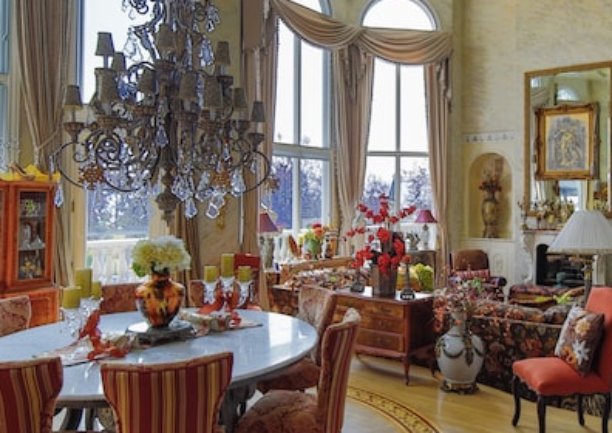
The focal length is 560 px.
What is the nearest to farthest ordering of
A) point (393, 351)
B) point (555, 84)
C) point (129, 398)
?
point (129, 398), point (393, 351), point (555, 84)

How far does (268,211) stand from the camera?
309 inches

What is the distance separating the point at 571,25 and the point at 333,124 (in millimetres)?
4340

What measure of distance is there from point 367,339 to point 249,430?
237cm

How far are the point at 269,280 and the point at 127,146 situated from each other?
12.5 ft

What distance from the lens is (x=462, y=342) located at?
440 centimetres

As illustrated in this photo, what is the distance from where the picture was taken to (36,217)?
5.64 m

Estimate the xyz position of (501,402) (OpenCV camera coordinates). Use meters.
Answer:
(1.55, 1.47, 4.23)

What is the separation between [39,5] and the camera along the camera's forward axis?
5991 millimetres

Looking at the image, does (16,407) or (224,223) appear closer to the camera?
(16,407)

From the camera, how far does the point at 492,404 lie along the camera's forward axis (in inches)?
166

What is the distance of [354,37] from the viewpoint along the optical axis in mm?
9115

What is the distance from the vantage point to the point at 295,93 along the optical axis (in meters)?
8.76

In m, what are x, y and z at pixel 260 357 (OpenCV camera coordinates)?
(-0.22, 0.70, 2.79)

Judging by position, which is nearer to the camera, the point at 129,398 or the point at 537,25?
the point at 129,398

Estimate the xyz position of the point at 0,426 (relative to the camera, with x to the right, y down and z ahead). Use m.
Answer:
(-1.14, 0.79, 2.23)

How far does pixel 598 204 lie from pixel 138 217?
272 inches

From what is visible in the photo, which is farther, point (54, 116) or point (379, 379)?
point (54, 116)

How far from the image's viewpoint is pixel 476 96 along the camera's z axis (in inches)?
395

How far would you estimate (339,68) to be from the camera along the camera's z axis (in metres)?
9.04

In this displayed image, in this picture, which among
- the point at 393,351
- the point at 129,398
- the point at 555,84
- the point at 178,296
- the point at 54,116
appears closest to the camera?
the point at 129,398

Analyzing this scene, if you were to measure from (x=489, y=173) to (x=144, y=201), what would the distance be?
6293mm

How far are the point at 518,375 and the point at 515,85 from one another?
716 centimetres
